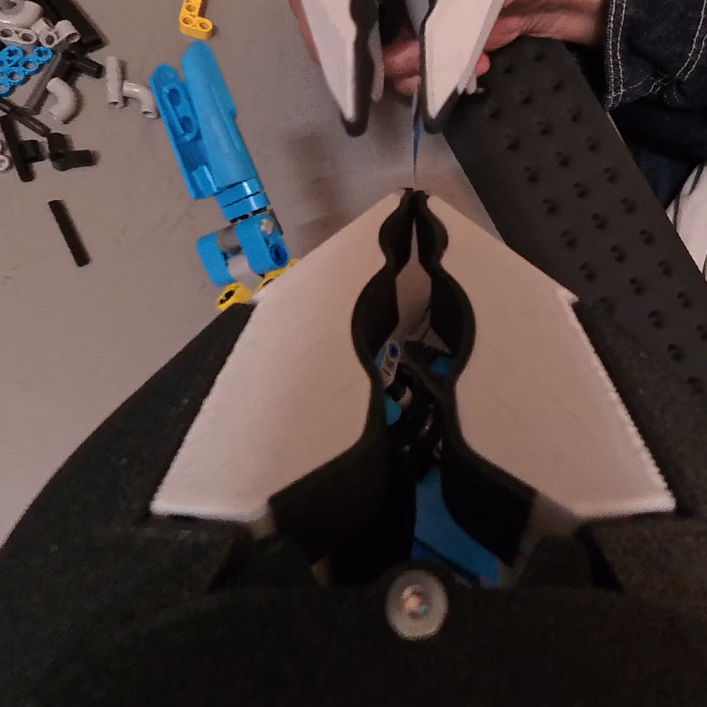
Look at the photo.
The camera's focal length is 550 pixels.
Input: Can you tell me whether the grey table at [1, 337] or the blue arm-like assembly at [206, 132] is closer to the camera? Answer in JSON.
Output: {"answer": "blue arm-like assembly"}
Input: Which would the camera see as farther away: the surface at [614, 170] or the surface at [447, 531]? Answer in JSON.
Output: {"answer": "surface at [614, 170]"}
Input: is the camera less than 6.8 centimeters away from the surface at [550, 704]
Answer in JSON.
Output: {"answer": true}
Input: From where the camera stands, is the surface at [491, 582] or the surface at [430, 641] closer? Answer in JSON.
Output: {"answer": "surface at [430, 641]"}
Input: Depth check: is the surface at [656, 589] in front of the surface at [554, 47] from the camera's point of view? Answer in JSON.
Output: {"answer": true}
